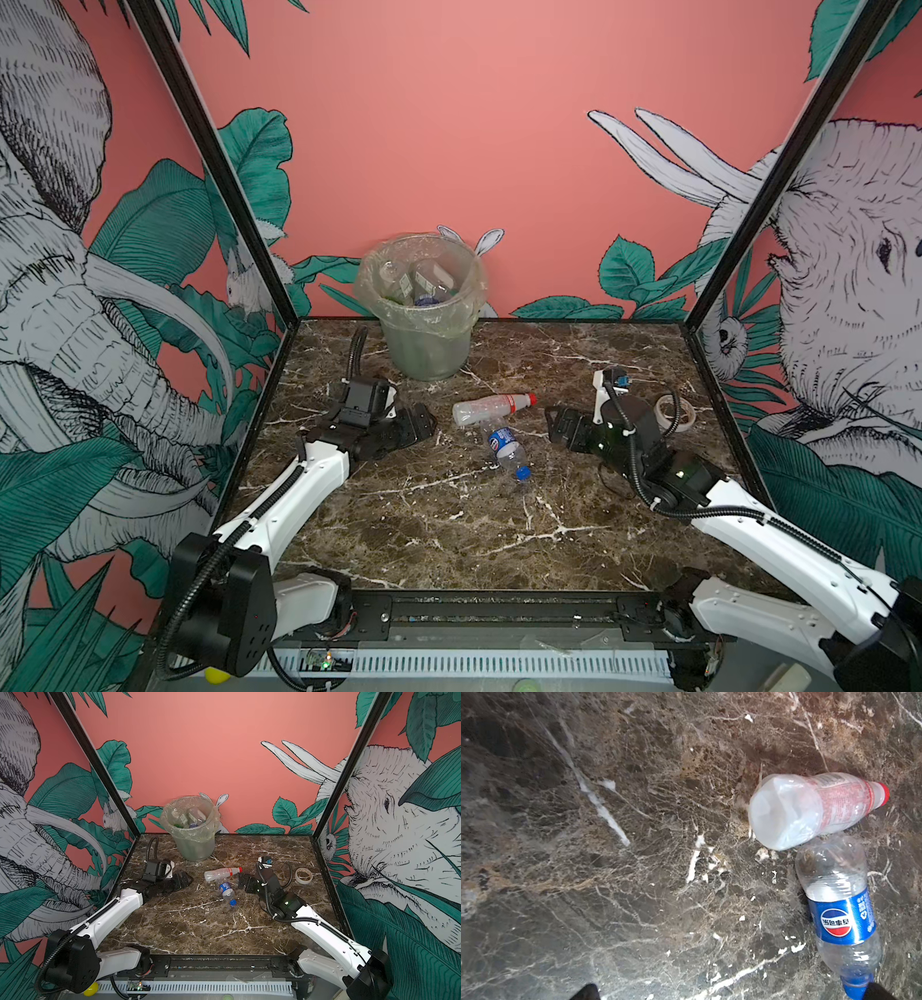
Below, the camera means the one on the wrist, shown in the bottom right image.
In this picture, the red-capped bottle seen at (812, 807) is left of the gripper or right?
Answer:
Right.
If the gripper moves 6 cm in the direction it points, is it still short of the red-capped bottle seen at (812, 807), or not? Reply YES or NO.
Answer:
YES.
